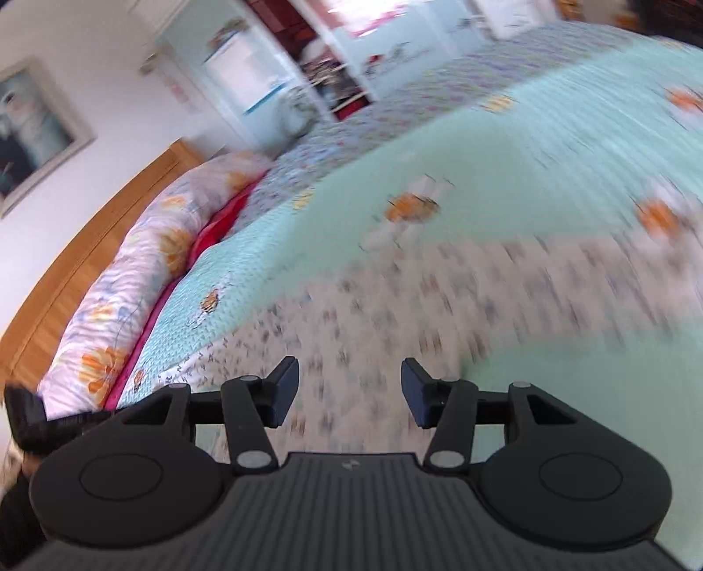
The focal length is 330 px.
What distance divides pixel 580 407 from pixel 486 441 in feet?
0.246

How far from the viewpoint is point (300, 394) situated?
14.62 inches

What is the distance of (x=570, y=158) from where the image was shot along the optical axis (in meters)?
0.351

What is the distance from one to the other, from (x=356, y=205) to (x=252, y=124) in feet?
7.358

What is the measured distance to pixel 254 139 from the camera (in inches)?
97.23

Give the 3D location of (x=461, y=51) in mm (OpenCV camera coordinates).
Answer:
(737, -1612, 1716)

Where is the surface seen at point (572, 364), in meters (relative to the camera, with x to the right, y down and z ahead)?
(0.170, 0.060, 0.207)

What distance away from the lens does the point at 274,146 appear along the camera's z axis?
2.500 meters

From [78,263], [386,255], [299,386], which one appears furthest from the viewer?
[78,263]

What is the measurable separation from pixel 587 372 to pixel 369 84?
93.91 inches

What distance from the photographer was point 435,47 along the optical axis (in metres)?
1.738

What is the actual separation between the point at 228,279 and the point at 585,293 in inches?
31.56

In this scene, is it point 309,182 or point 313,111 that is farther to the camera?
point 313,111

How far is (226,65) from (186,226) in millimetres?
1752

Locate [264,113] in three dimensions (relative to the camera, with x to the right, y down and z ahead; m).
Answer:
(-0.710, -1.389, 2.293)

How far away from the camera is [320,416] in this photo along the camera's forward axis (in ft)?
1.083

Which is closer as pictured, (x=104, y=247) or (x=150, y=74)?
(x=104, y=247)

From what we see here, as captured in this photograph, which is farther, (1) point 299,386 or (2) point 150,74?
(2) point 150,74

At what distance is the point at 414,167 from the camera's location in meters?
0.614

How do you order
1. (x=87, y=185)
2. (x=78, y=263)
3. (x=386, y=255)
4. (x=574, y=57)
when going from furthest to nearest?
(x=87, y=185) > (x=78, y=263) > (x=574, y=57) > (x=386, y=255)

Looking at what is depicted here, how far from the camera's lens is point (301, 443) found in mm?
317

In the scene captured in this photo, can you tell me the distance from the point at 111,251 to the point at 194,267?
0.544 m

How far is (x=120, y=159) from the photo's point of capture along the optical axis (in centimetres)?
144.4
